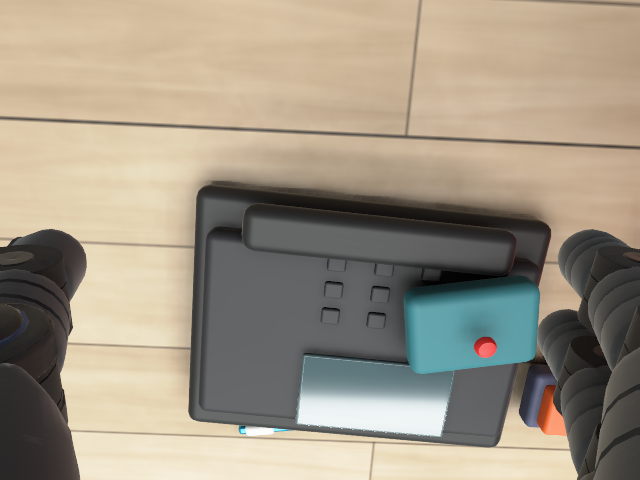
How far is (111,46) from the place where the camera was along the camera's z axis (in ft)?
1.499

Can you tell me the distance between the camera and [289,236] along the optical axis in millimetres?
433

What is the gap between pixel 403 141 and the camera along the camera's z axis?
19.17 inches

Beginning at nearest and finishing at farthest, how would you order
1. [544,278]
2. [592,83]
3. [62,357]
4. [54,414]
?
1. [54,414]
2. [62,357]
3. [592,83]
4. [544,278]

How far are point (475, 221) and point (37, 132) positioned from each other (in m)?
0.492

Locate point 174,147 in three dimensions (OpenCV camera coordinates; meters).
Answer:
(-0.162, -0.103, 0.490)

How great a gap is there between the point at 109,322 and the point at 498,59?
0.550m

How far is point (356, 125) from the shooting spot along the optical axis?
0.481 metres

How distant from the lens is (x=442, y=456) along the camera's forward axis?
627mm

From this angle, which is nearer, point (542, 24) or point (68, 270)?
point (68, 270)

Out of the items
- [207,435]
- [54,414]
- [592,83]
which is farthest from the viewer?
[207,435]

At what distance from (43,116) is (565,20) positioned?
1.834 ft

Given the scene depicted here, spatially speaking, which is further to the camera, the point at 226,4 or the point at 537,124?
the point at 537,124

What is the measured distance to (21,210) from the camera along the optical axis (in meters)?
0.513

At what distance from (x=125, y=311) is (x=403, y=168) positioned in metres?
0.384

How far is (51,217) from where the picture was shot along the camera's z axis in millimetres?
516

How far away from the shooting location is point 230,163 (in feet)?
1.624

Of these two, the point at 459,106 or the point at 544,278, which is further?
the point at 544,278

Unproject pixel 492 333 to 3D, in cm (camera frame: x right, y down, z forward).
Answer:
(16.8, 9.1, 42.9)

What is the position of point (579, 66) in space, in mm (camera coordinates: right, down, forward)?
(272, -182, 462)

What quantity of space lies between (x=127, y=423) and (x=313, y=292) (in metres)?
0.356

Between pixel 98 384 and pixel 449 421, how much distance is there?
454 mm

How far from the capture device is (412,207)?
489mm
